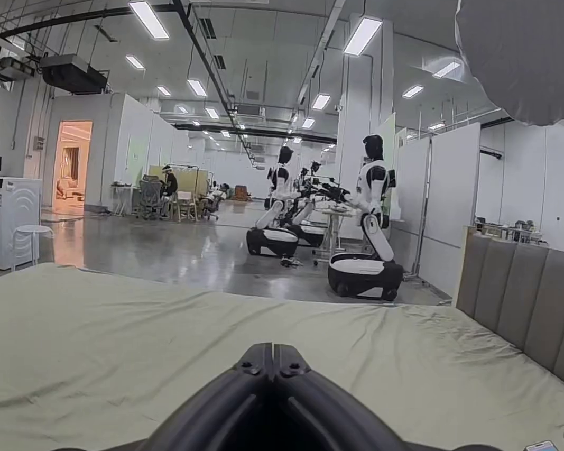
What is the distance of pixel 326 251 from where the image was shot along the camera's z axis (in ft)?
16.587

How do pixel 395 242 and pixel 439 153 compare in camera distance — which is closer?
pixel 439 153

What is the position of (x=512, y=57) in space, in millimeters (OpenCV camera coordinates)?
(1043, -740, 949)

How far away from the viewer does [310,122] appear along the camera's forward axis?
28.668 ft

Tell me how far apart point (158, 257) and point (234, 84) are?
7256 mm

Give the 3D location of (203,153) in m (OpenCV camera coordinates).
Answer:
(-2.326, -2.147, 8.552)

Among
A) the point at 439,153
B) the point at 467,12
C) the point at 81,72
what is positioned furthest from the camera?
the point at 81,72

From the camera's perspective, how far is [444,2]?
4.468 metres

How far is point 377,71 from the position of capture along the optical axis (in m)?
6.046

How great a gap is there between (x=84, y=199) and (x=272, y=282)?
6.290 meters

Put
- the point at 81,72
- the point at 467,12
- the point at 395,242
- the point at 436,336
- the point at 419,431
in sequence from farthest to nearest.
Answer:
the point at 81,72, the point at 395,242, the point at 467,12, the point at 436,336, the point at 419,431

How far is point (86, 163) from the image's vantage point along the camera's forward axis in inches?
264.49

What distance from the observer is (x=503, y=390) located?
1.822 ft

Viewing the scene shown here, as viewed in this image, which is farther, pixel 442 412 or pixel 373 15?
pixel 373 15

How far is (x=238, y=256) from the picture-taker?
4208 millimetres

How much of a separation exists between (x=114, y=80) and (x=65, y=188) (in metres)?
3.779

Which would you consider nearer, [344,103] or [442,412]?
[442,412]

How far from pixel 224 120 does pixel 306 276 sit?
6791 mm

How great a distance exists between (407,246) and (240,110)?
22.757ft

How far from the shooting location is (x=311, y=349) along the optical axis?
796 mm

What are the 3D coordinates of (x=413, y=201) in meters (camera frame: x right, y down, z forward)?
(1.739, -0.310, 3.753)

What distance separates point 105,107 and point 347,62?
6.063 meters

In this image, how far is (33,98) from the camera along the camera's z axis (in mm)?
5415
